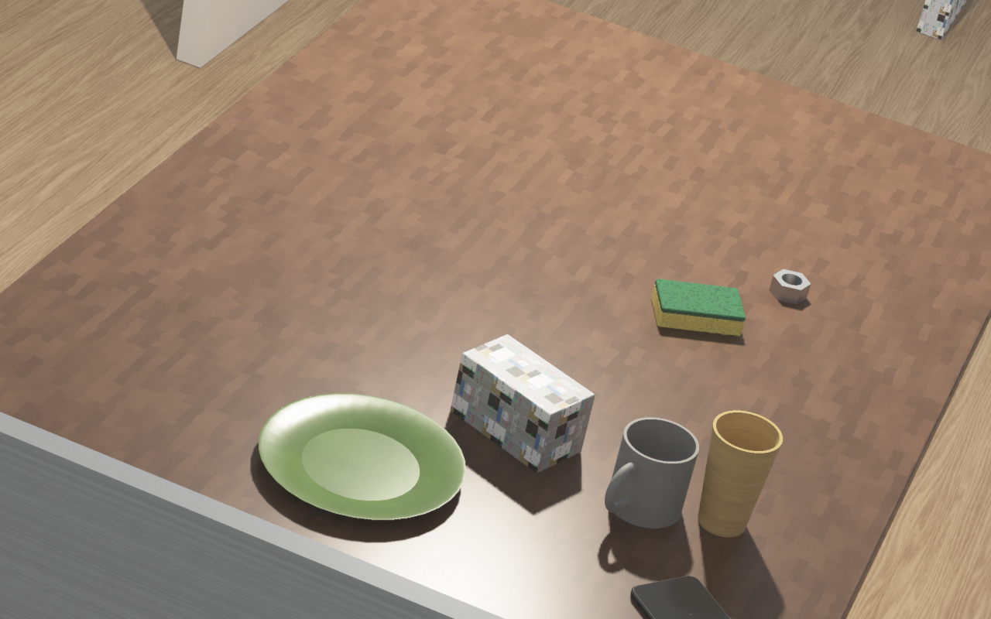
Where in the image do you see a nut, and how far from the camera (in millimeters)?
(790, 286), 2859 millimeters

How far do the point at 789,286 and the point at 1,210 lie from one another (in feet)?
6.277

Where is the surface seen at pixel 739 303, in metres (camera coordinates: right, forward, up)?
(0.273, 2.795, 0.006)

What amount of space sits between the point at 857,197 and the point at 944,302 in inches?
9.22

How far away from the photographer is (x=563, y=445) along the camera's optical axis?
250.8 centimetres

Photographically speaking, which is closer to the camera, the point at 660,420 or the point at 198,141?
the point at 660,420

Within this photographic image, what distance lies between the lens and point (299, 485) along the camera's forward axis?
7.841ft

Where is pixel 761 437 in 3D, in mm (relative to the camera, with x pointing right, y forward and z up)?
(261, 2458, -126)

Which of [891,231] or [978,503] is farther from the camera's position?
[978,503]

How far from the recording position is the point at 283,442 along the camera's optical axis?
2.445 meters

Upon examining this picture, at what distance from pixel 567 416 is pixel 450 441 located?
0.390 ft

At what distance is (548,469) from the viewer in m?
2.508

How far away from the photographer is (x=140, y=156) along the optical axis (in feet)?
15.054

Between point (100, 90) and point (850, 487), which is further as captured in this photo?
point (100, 90)

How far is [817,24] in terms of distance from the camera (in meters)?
5.624

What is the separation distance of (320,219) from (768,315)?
20.40 inches

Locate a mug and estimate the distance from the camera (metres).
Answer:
[652,473], 2.421 metres

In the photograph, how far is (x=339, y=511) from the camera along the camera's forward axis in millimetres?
2363

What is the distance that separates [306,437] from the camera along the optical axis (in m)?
2.469
